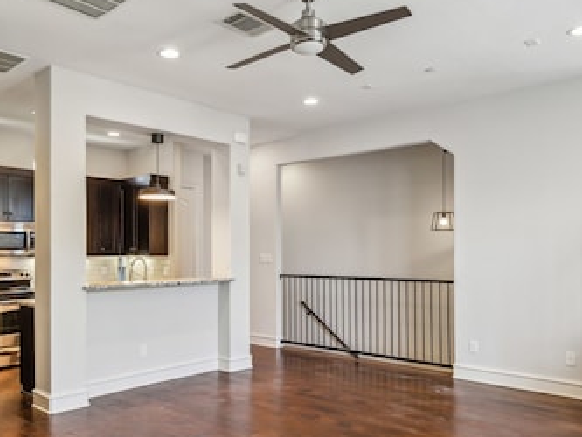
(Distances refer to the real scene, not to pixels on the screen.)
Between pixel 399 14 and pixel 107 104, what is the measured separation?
9.87ft

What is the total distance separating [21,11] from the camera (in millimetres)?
3563

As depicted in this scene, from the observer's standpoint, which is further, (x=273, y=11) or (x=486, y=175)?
(x=486, y=175)

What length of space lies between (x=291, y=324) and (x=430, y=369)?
2.74 m

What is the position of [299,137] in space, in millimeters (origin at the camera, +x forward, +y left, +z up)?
(7555, -94, 1106)

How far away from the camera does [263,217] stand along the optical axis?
799cm

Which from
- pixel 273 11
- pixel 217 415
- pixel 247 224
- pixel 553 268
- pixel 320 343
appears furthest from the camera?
pixel 320 343

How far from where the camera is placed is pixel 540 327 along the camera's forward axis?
551 centimetres

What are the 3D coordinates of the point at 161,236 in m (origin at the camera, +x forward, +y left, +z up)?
(7.81, 1.94, -0.28)

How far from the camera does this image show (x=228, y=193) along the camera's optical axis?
6.31 metres

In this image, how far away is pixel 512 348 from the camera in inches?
223

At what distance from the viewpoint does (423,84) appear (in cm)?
547

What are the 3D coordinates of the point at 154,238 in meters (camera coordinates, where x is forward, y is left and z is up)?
(7.74, 2.03, -0.31)

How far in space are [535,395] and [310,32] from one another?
4.17 metres

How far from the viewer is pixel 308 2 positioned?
3466mm

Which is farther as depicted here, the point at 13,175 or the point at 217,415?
the point at 13,175

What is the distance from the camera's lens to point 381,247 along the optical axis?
8230 mm

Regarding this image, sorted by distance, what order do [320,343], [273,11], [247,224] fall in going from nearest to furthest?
1. [273,11]
2. [247,224]
3. [320,343]

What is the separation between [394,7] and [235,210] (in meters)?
3.20

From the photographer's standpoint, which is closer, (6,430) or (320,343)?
(6,430)

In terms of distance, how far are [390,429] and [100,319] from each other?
2911 millimetres

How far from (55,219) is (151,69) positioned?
5.16 feet

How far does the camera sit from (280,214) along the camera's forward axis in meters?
7.89
